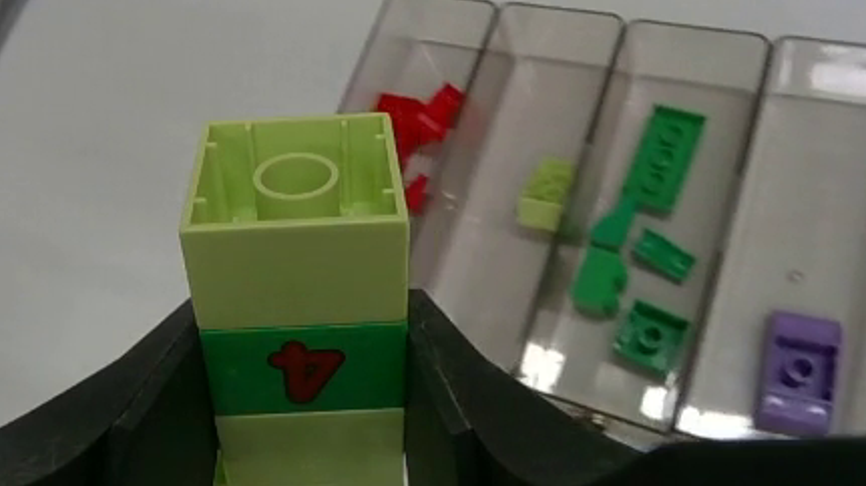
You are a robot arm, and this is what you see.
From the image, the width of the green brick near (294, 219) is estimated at 3.2 centimetres.
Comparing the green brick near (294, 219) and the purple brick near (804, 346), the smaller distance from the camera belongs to the green brick.
